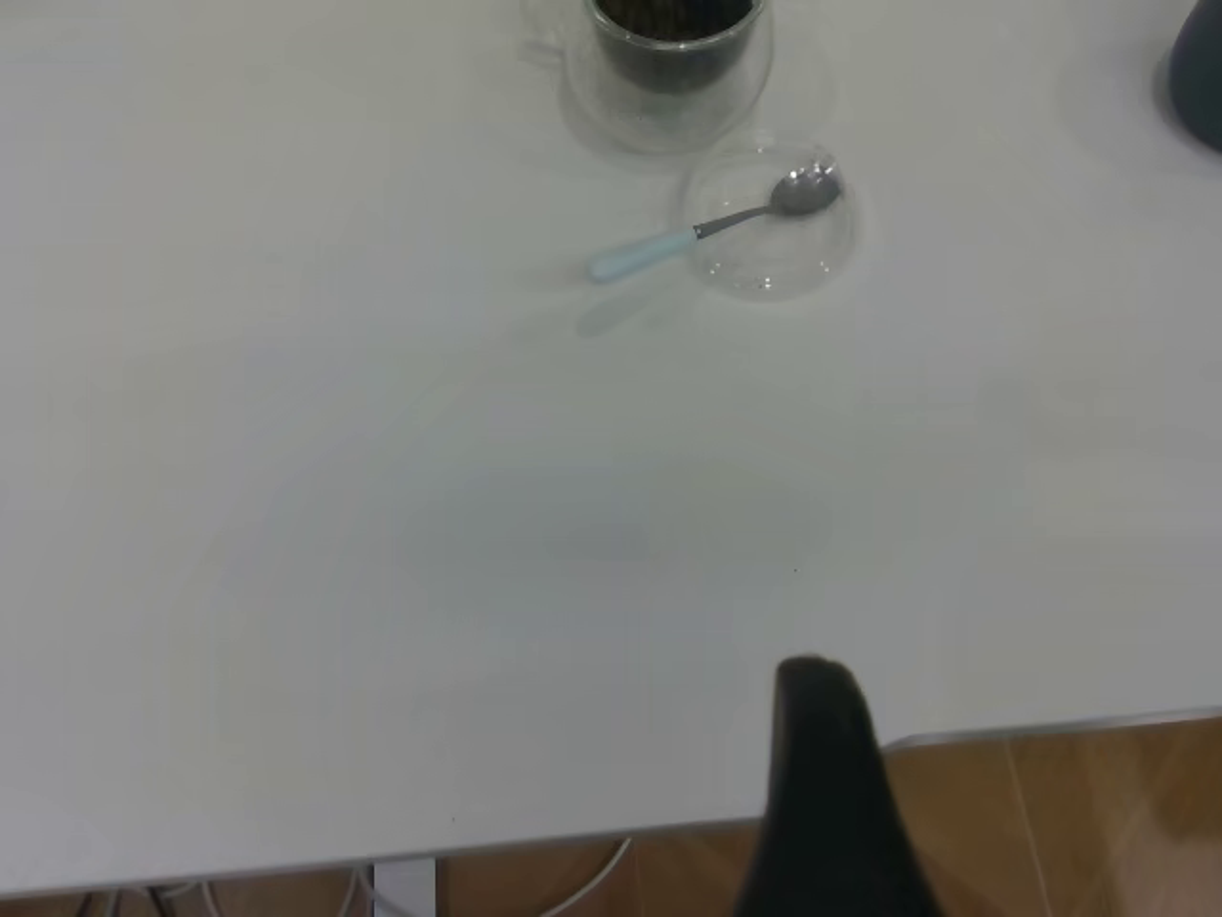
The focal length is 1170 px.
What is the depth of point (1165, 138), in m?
0.590
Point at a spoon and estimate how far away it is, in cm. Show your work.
Location: (812, 186)
Edges: (593, 280), (836, 178)
Size in pixels = √((836 - 593)² + (280 - 178)²) = 264 px
Real size ≈ 13.2 cm
Depth = focal length · real size / size in pixels = 1170 · 13.2 / 264 = 58.5 cm
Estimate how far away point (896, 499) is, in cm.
50.4
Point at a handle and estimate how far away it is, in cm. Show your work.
Location: (613, 266)
Edges: (588, 273), (695, 238)
Size in pixels = √((695 - 588)² + (273 - 238)²) = 113 px
Real size ≈ 5.5 cm
Depth = focal length · real size / size in pixels = 1170 · 5.5 / 113 = 56.9 cm
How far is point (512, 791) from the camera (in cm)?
45.1
